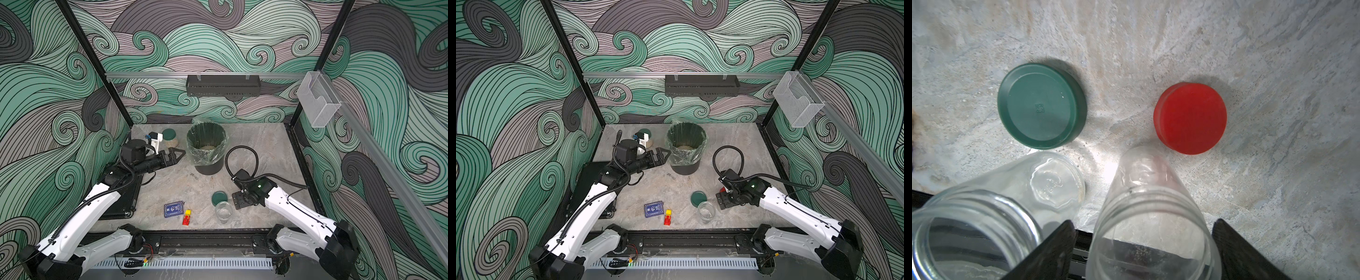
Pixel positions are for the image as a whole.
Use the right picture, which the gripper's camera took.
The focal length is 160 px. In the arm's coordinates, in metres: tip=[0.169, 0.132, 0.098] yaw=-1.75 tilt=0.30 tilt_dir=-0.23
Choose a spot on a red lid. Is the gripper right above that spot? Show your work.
Red lid: at (1191, 118)
Where the gripper would land: (1139, 169)
Gap right in the picture ≈ 0.049 m
Gap up in the picture ≈ 0.059 m
Picture right, in the arm's axes = (cos(yaw), sin(yaw)) = (cos(-1.75), sin(-1.75)) = (-0.178, -0.984)
Picture up, in the arm's axes = (-sin(yaw), cos(yaw)) = (0.984, -0.178)
Move = gap right · picture right + gap up · picture up = 0.049 · (-0.178, -0.984) + 0.059 · (0.984, -0.178) = (0.049, -0.059) m
New position = tip + move = (0.169, 0.132) + (0.049, -0.059) = (0.218, 0.073) m
Distance to move = √(0.049² + (-0.059)²) = 0.077 m
Lined up (within 0.02 m)? 0.077 ≥ 0.02, so no
